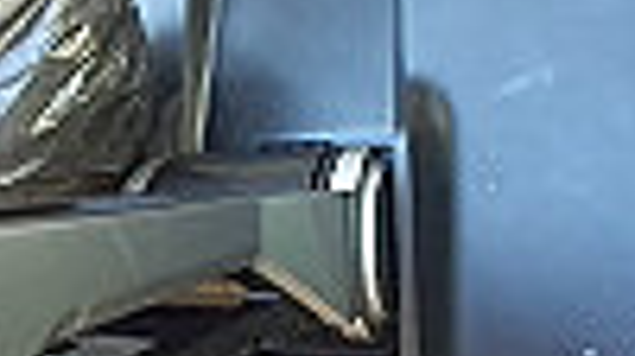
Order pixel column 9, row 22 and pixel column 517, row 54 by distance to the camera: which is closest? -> pixel column 9, row 22
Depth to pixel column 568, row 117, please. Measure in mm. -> 379 mm
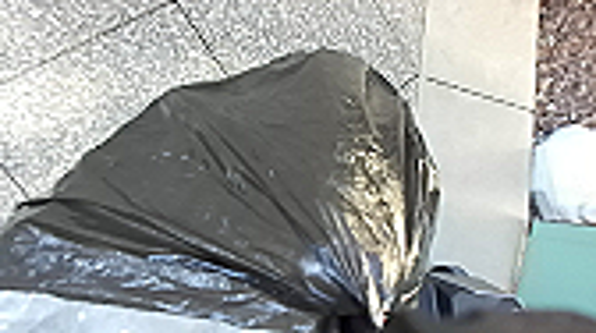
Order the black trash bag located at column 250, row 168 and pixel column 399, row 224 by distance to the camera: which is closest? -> pixel column 399, row 224
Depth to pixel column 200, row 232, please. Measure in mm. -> 133 mm
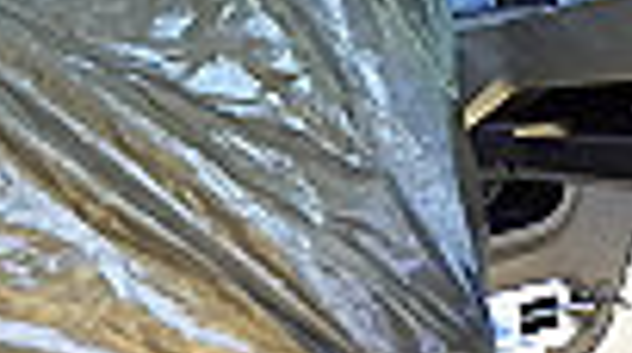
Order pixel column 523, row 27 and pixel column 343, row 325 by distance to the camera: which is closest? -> pixel column 343, row 325
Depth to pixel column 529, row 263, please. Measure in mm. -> 484 mm
